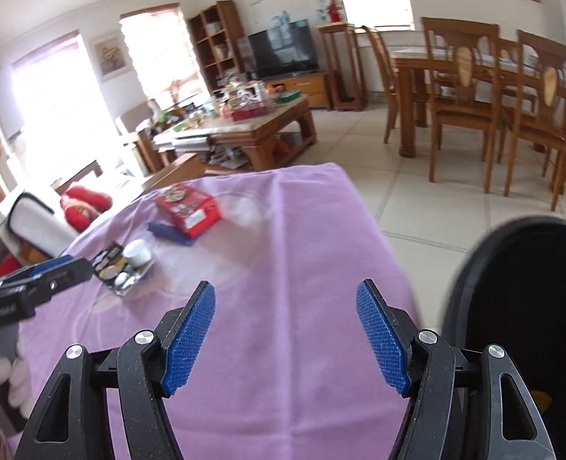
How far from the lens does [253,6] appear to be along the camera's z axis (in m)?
2.78

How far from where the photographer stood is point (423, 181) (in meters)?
1.46

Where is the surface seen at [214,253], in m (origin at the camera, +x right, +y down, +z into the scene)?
(-0.072, 0.024, 0.262)

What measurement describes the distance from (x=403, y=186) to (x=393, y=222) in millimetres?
355

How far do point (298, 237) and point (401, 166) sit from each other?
1.68m

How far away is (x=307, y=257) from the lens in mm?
223

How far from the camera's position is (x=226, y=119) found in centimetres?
192.0

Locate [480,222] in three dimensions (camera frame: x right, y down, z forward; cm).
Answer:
(106.1, -3.6, 108.9)

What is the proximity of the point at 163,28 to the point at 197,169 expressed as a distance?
372.0 centimetres

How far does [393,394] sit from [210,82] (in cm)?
467.0

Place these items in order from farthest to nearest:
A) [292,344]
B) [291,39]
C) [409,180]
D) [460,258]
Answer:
[291,39] → [409,180] → [460,258] → [292,344]

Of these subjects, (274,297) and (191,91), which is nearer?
(274,297)

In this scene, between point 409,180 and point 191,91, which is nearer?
point 409,180

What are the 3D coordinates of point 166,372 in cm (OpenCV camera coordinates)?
(-3.5, 4.3, 6.3)

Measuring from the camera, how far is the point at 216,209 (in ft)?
0.99

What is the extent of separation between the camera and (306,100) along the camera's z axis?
196.9 centimetres

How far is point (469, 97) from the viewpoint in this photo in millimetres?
1005

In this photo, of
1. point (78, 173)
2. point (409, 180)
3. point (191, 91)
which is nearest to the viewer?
point (409, 180)

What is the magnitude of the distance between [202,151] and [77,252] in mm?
1897

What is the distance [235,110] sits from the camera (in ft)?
5.86

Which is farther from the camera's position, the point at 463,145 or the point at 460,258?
the point at 463,145

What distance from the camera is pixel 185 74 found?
3417 mm

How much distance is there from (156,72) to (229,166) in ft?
8.34
